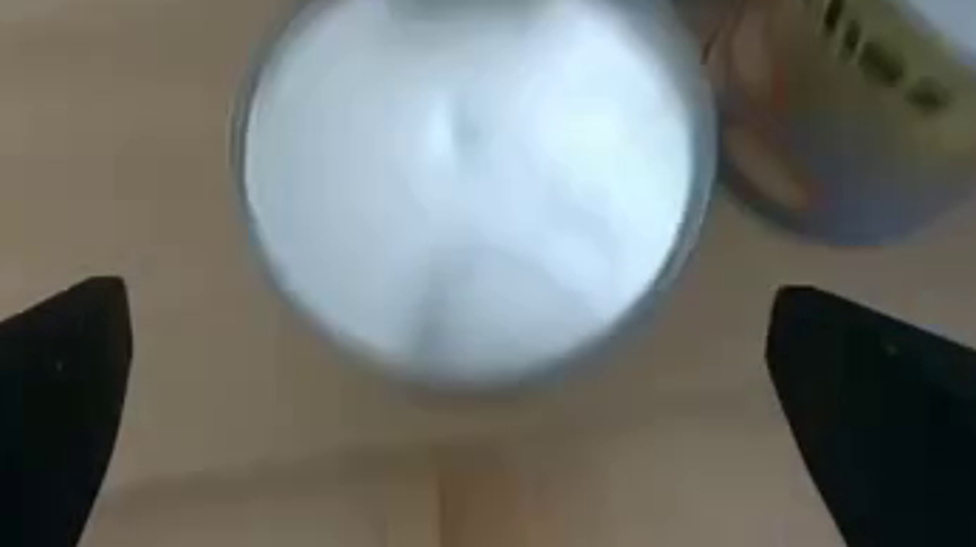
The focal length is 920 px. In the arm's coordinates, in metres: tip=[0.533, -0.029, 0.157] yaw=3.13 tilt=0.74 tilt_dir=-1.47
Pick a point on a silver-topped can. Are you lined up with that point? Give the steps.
Silver-topped can: pixel (466, 153)
Going straight down, the gripper lands at: (477, 359)
Error right in the picture ~ 0.000 m
Error up in the picture ~ 0.028 m
Picture right, in the arm's axes = (cos(yaw), sin(yaw)) = (cos(3.13), sin(3.13)) = (-1.000, 0.012)
Picture up, in the arm's axes = (-sin(yaw), cos(yaw)) = (-0.012, -1.000)
Move = error right * picture right + error up * picture up = 0.000 * (-1.000, 0.012) + 0.028 * (-0.012, -1.000) = (0.000, -0.028) m
Target = tip + move = (0.533, -0.029) + (0.000, -0.028) = (0.533, -0.057) m
Length of the move = sqrt(0.000**2 + (-0.028)**2) = 0.028 m
Lined up (within 0.02 m)? 0.028 >= 0.02, so no
